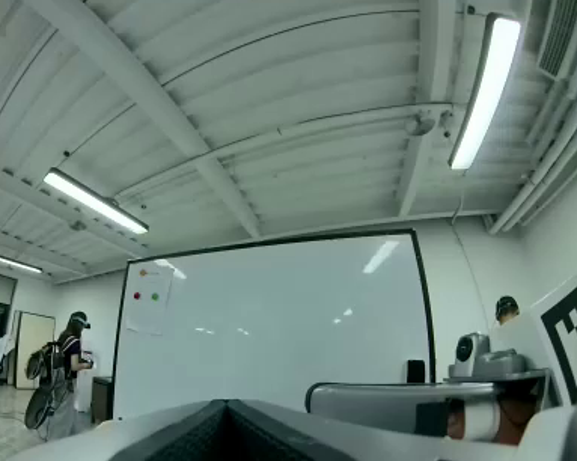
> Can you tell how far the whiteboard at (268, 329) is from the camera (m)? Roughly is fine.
About 0.7 metres.
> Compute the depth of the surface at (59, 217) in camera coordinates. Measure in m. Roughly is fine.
About 1.9 metres.
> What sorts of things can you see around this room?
Whiteboard, ceiling lights, pipes, two people, a backpack, a white camera-like device
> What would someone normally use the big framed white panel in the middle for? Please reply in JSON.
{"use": "writing and drawing with dry-erase markers"}
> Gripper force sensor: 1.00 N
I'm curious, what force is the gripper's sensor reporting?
1.00 N
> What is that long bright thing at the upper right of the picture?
A ceiling light
